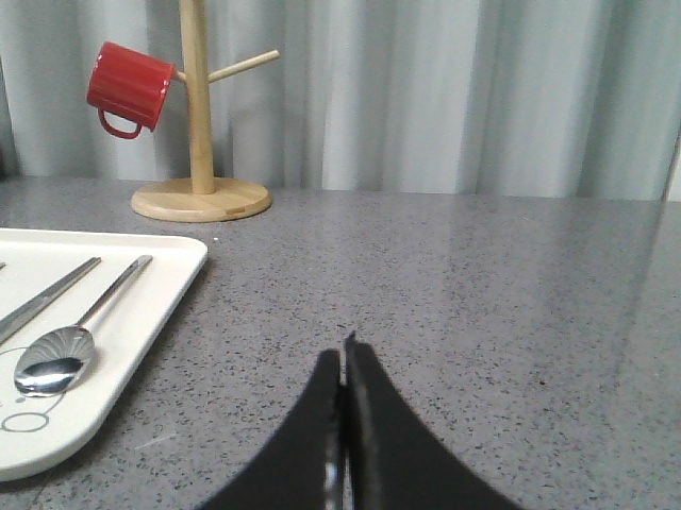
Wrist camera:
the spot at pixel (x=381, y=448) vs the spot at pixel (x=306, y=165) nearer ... The spot at pixel (x=381, y=448).
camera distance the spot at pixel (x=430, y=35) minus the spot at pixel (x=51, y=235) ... 16.3 centimeters.
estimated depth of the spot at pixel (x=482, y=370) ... 30.7 centimeters.
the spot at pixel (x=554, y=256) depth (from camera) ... 48.5 centimeters.
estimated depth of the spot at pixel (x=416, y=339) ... 33.6 centimeters.
